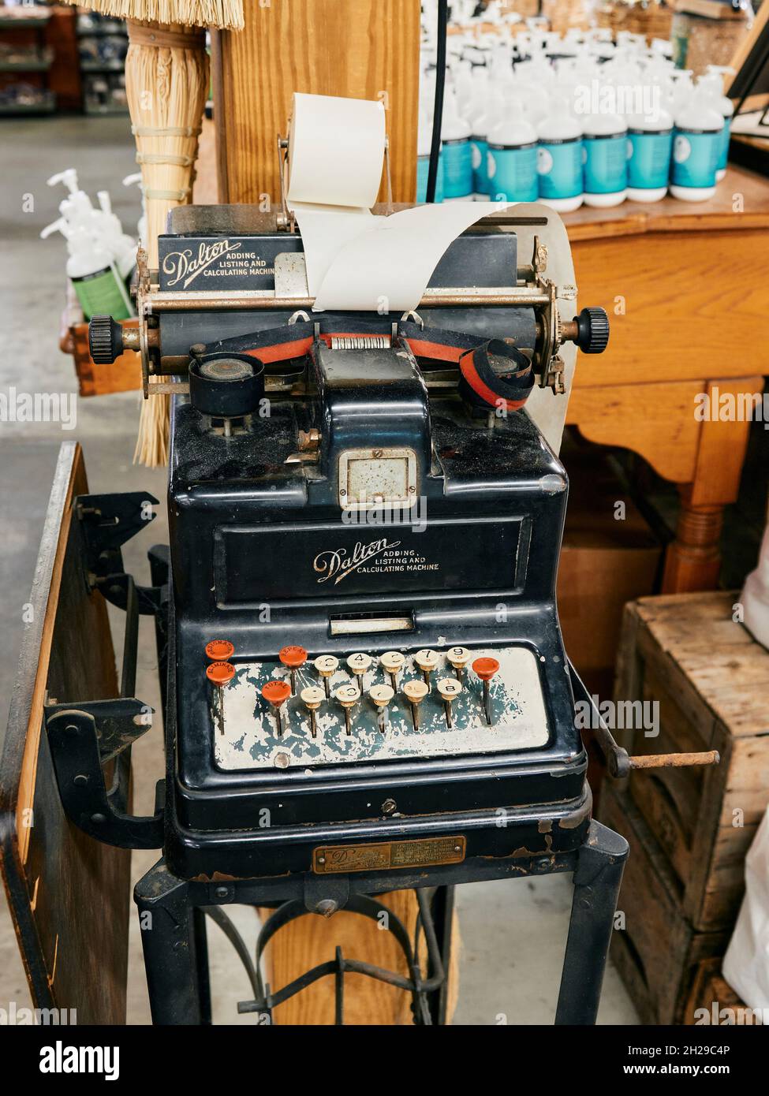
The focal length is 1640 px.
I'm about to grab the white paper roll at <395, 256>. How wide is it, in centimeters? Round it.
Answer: 6 centimeters
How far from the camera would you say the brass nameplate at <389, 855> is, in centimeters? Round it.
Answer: 109 centimeters
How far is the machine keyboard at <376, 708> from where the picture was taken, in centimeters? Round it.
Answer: 109 centimeters
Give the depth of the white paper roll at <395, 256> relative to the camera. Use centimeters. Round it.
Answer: 116 centimeters
